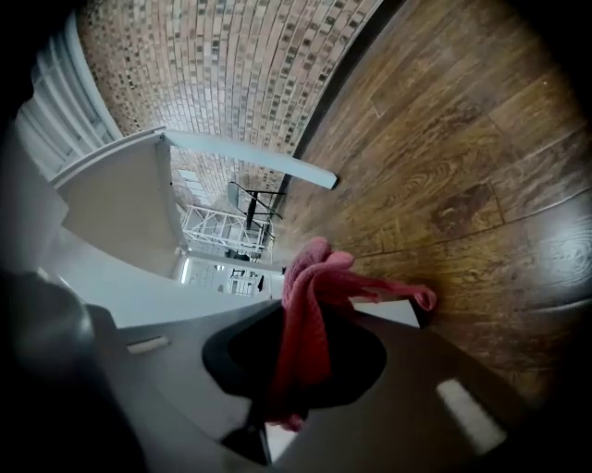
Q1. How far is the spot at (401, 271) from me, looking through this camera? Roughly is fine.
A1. 21 centimeters

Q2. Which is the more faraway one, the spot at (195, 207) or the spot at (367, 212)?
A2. the spot at (195, 207)

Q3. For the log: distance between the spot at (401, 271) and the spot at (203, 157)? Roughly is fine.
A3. 202 centimeters

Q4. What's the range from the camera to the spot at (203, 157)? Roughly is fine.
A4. 138 centimeters

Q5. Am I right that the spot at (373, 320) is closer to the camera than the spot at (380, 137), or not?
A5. yes

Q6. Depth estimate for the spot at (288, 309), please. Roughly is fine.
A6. 9 centimeters

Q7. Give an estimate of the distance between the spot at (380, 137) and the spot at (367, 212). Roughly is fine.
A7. 22 centimeters

